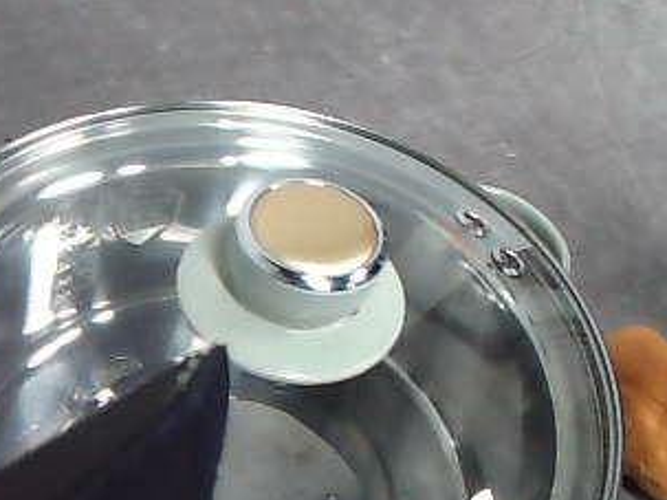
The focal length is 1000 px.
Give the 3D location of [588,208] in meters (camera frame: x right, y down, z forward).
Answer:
(0.169, -0.027, 0.651)

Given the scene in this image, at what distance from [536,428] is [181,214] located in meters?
0.162

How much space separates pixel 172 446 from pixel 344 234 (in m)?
0.191

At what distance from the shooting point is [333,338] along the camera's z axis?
0.998 ft

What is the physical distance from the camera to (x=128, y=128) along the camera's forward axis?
0.398m

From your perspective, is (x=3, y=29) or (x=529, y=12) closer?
(x=3, y=29)

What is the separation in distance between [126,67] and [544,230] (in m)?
0.316

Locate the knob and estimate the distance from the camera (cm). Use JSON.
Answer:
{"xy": [298, 269], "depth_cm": 29.1}

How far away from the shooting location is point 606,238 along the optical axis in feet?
2.078

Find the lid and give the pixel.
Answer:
(243, 390)

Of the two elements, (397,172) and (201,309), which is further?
(397,172)

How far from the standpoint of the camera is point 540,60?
0.765m

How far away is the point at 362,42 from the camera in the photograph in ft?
2.370

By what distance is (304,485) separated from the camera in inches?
16.76

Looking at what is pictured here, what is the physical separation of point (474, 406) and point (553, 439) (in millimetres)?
56

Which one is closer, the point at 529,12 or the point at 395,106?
the point at 395,106

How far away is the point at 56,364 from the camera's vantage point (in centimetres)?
39.5

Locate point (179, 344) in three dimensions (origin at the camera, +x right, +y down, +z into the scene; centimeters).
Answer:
(-5.6, 3.4, 38.6)

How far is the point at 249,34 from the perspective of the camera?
695 mm
